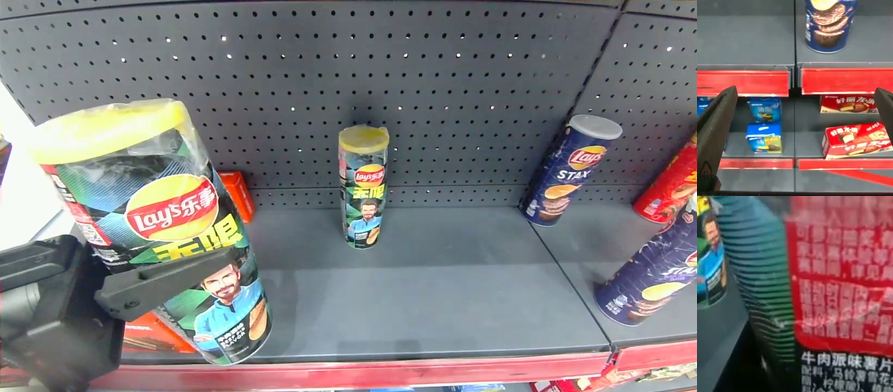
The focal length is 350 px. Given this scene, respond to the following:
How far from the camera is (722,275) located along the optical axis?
37.6cm

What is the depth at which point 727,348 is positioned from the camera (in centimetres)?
34.4

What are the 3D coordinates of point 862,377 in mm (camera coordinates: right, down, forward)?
(12, 15, 63)

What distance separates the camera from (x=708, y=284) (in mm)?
365

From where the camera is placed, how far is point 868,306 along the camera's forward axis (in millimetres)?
54

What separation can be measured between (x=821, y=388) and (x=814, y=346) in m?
0.011

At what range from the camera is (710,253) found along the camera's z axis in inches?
13.65

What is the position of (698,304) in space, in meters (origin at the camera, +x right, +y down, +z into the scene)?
(-0.099, 0.010, 0.374)

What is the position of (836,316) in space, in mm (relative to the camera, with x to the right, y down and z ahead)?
(7, 4, 57)

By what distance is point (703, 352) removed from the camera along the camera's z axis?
33.7cm

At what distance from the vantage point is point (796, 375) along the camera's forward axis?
67mm

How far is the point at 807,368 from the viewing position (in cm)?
6.5

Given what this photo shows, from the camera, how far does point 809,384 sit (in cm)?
6.7

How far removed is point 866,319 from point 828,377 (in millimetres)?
16
